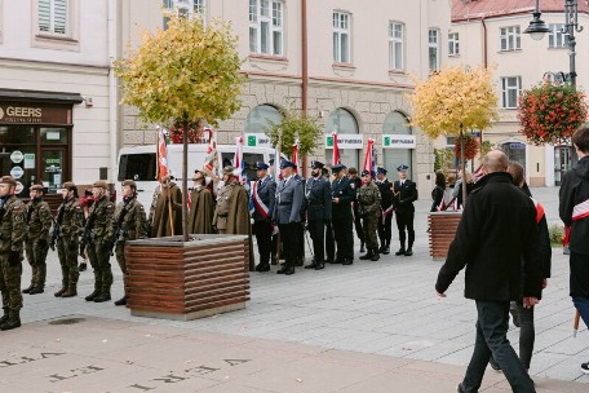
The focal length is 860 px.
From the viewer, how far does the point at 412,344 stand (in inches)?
337

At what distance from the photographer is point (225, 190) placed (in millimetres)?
13771

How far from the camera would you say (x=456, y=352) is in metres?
8.14

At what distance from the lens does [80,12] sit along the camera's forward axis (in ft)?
73.3

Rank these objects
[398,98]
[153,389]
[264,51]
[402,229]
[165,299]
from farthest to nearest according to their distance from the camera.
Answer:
[398,98]
[264,51]
[402,229]
[165,299]
[153,389]

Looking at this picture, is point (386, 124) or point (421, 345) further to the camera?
point (386, 124)

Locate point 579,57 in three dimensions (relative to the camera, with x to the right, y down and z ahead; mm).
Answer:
(17150, -8352, 50895)

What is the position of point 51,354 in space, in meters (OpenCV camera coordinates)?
(-2.36, 1.53, 8.55)

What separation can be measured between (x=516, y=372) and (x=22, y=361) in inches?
188

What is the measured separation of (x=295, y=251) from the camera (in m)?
15.6

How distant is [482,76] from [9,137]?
449 inches

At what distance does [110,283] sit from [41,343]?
310 centimetres

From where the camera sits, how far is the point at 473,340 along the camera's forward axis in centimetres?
858

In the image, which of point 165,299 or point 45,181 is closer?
point 165,299

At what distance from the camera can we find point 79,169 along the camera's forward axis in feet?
73.6

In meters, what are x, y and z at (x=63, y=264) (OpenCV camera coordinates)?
(-3.36, 0.98, 12.71)

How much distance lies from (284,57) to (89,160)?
8114 millimetres

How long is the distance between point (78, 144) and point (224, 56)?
12396 millimetres

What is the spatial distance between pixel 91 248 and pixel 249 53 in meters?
15.0

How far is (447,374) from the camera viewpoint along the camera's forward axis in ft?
24.0

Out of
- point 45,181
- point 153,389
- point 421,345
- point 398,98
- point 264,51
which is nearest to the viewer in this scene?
point 153,389

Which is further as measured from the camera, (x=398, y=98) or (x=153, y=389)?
(x=398, y=98)

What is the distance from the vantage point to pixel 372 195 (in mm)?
17148
